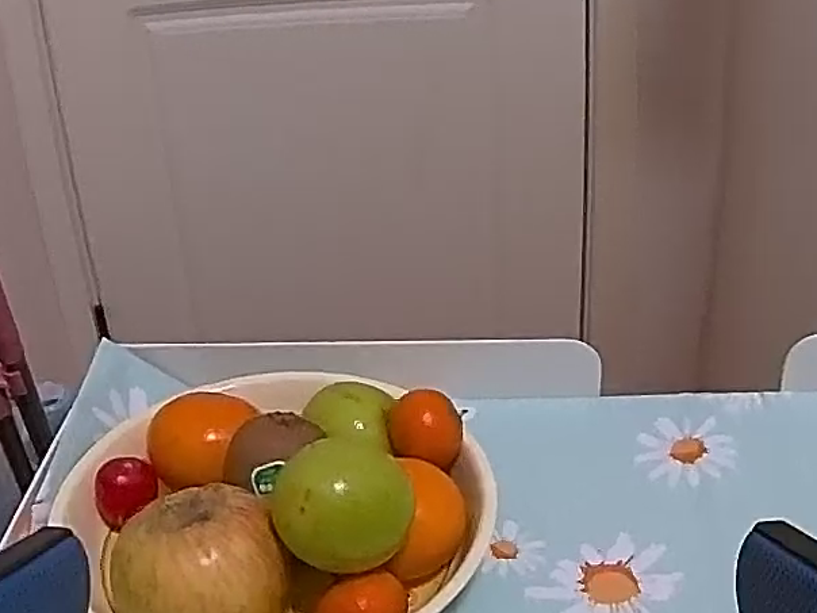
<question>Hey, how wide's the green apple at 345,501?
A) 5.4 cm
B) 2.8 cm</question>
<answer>A</answer>
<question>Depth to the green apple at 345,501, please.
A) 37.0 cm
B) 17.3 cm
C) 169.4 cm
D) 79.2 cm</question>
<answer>A</answer>
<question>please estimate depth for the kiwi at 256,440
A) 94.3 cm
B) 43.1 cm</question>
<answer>B</answer>
